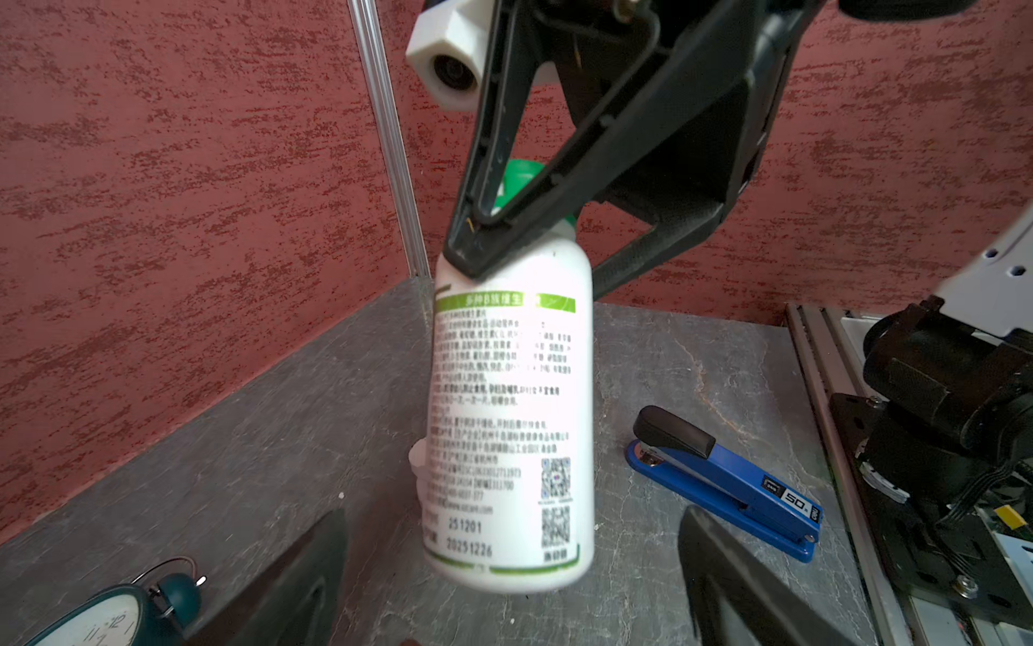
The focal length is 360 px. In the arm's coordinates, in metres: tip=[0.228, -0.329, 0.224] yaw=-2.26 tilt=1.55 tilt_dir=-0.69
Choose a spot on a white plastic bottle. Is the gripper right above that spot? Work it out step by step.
White plastic bottle: pixel (511, 492)
Going straight down, the gripper lands at: (509, 531)
Offset right in the picture ≈ 0.002 m
Offset up in the picture ≈ 0.001 m
Picture right, in the arm's axes = (cos(yaw), sin(yaw)) = (cos(-2.26), sin(-2.26)) = (-0.636, -0.772)
Picture up, in the arm's axes = (-sin(yaw), cos(yaw)) = (0.772, -0.636)
Move = offset right * picture right + offset up * picture up = 0.002 * (-0.636, -0.772) + 0.001 * (0.772, -0.636) = (-0.001, -0.002) m
New position = tip + move = (0.228, -0.329) + (-0.001, -0.002) = (0.227, -0.331) m
Distance to move = sqrt((-0.001)^2 + (-0.002)^2) = 0.002 m
Lined up (within 0.02 m)? 0.002 < 0.02, so yes
